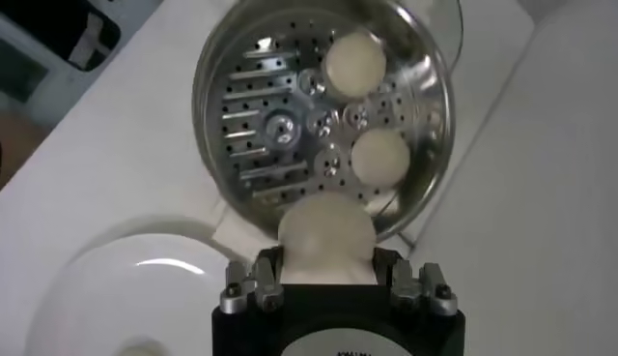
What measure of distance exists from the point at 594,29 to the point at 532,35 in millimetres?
147

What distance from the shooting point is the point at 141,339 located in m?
0.479

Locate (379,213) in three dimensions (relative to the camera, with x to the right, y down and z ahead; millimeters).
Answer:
(86, 44, 410)

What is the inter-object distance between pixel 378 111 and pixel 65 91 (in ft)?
3.053

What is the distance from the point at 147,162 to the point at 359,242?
1.292 feet

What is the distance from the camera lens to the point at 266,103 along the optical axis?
0.386 m

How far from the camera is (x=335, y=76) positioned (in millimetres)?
389

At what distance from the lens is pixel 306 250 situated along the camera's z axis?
223 millimetres

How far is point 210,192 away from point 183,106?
0.143 meters

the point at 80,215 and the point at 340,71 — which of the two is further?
the point at 80,215

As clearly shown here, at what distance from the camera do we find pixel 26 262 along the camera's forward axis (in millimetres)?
443

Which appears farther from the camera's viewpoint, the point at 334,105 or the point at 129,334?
the point at 129,334

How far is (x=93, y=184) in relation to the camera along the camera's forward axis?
0.466 metres

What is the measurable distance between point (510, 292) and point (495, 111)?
1.194 feet

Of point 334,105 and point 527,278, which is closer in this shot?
point 334,105

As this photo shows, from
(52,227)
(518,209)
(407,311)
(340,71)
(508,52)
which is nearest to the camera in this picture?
(407,311)

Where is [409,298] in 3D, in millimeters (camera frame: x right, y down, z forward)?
(44, 54, 144)

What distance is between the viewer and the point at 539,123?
554 millimetres

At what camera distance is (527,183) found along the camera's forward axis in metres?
0.523

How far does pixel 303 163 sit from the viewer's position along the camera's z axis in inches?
15.81

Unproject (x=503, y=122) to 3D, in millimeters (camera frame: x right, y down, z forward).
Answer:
(383, -114, 629)

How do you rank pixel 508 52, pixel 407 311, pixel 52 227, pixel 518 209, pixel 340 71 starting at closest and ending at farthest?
pixel 407 311 → pixel 340 71 → pixel 52 227 → pixel 518 209 → pixel 508 52

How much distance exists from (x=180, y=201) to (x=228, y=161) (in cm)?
17.5
